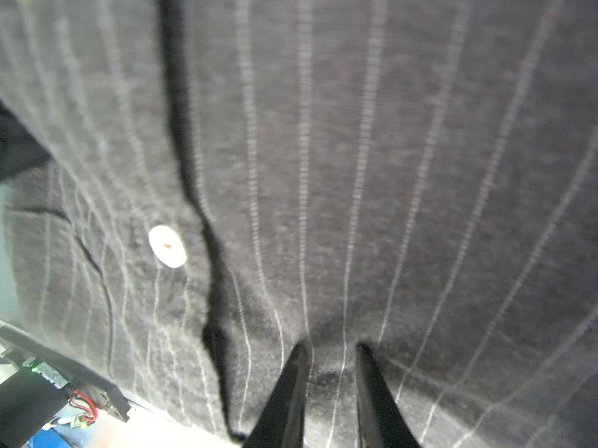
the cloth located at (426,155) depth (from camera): 5.2 cm
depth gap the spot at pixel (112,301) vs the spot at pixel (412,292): 5.8 cm
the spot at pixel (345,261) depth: 7.5 cm
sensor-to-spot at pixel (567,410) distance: 6.7 cm
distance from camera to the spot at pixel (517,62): 4.0 cm
